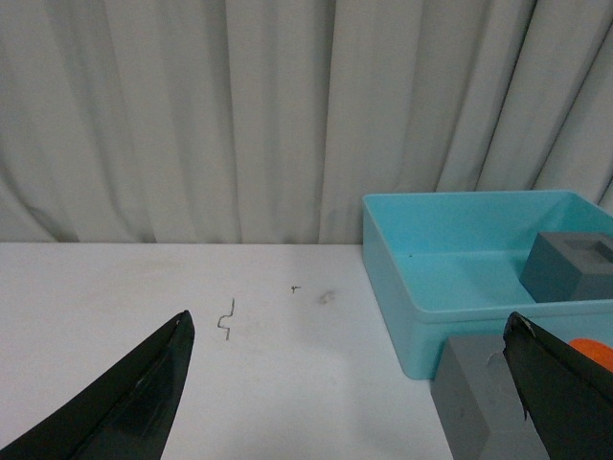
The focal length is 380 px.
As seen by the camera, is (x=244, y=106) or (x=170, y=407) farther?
(x=244, y=106)

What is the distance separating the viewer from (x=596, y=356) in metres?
0.32

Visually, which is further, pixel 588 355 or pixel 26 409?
pixel 26 409

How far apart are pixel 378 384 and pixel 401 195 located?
0.852 feet

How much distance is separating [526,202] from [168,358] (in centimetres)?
59.4

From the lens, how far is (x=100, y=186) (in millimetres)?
536

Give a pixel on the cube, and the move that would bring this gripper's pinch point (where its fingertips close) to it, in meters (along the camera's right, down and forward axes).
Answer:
(479, 397), offset (0.121, 0.100, 0.183)

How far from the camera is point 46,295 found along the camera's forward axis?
19.66 inches

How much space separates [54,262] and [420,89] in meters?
0.57

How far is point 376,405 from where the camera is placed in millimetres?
365

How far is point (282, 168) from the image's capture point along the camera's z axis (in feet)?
1.73

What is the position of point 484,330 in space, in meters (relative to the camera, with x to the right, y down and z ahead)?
(0.163, 0.086, 0.347)

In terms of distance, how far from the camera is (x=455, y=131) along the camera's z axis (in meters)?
0.50

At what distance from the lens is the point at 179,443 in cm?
33.1

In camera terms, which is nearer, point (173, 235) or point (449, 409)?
point (449, 409)

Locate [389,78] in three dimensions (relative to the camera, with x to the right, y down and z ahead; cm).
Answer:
(9.9, -18.8, 45.5)

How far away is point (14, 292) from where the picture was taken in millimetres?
503

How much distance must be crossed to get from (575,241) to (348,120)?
0.32 metres
